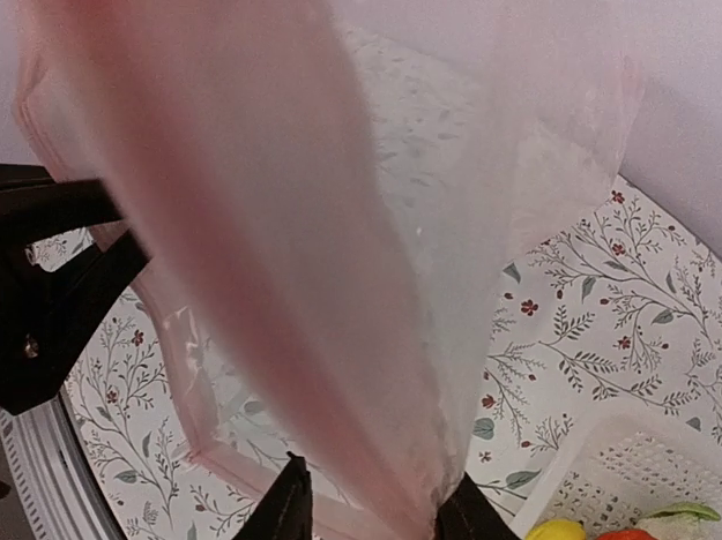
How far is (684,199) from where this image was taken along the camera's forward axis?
359 mm

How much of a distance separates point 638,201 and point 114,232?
503 millimetres

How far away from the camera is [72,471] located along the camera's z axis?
33.3 cm

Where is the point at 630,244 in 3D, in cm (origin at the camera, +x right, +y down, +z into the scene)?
(29.9, -2.9, 36.7)

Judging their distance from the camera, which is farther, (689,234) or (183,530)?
(689,234)

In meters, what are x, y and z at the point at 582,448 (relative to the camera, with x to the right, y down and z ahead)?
(0.140, 0.113, 0.205)

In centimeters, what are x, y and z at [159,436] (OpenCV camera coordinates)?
(-20.8, 17.2, 34.6)

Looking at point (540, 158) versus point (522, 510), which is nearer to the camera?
point (522, 510)

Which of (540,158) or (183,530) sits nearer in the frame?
(540,158)

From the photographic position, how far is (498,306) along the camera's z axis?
0.361 metres

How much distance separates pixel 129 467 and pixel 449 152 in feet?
1.410

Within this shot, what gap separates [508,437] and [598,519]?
0.119 meters

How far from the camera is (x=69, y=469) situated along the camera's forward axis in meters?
0.335

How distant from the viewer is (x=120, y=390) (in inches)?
14.72

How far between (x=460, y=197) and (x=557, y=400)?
207 millimetres

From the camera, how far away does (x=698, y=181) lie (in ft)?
1.077

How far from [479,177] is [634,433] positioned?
0.214 meters

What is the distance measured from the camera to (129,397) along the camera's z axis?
1.211 ft

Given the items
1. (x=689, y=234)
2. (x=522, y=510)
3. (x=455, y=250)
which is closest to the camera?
(x=522, y=510)

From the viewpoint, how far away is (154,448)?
340 mm

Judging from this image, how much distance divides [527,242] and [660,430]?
0.239m

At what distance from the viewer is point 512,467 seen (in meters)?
0.292

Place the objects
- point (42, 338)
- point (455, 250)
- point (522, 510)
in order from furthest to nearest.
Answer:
1. point (455, 250)
2. point (522, 510)
3. point (42, 338)
